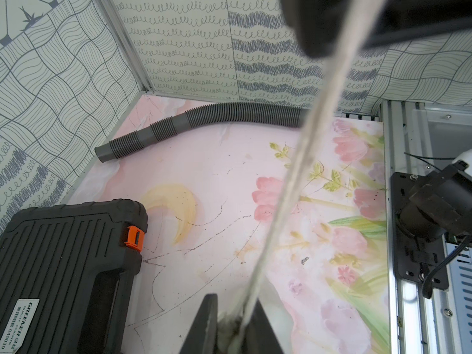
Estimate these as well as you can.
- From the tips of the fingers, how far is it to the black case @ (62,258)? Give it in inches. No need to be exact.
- 16 in
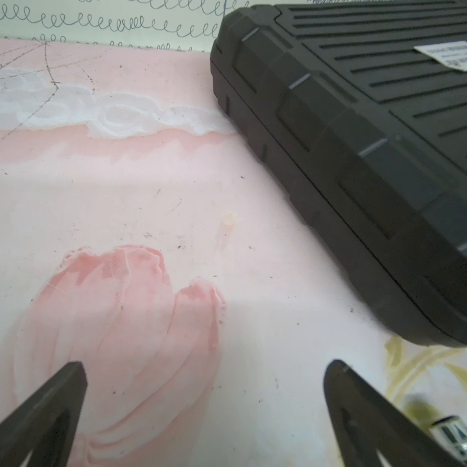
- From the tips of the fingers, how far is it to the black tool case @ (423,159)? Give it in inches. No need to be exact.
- 5 in
